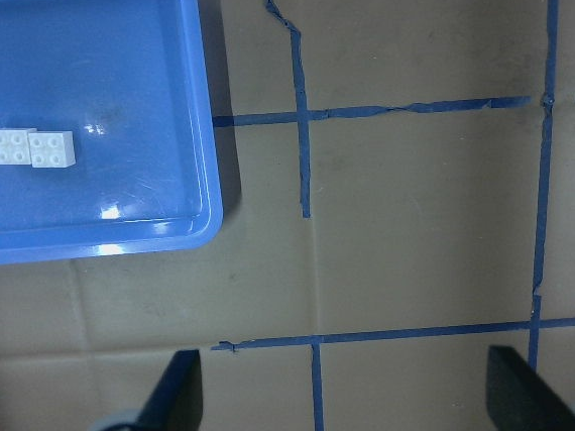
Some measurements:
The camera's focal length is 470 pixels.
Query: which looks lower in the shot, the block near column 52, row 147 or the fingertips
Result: The fingertips.
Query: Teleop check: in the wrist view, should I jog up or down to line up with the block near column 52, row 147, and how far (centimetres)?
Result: Up 7.1 cm.
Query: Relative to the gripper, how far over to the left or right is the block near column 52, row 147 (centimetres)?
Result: Left 24.8 cm.
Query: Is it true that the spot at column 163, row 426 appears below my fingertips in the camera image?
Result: Yes.
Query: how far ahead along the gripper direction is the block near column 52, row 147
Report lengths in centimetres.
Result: About 27.9 cm.
